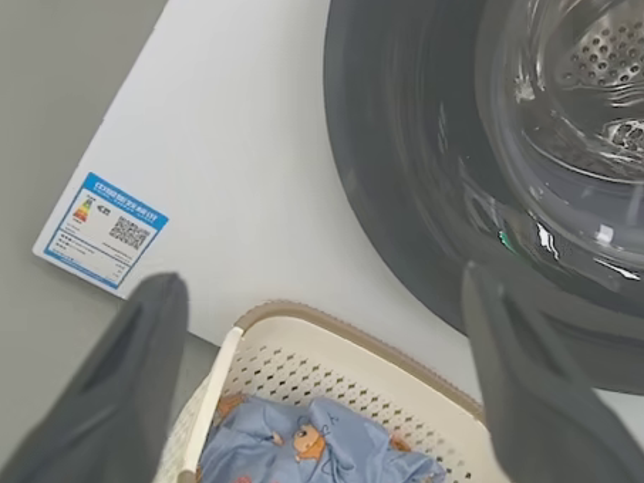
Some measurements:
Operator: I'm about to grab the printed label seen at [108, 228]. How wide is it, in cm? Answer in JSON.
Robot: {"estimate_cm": 6.1}
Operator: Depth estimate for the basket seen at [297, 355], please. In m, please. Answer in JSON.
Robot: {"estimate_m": 0.547}
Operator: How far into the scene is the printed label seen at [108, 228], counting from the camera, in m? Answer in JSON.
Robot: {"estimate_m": 0.516}
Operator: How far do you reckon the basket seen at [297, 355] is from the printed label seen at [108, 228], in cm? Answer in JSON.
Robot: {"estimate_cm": 17.2}
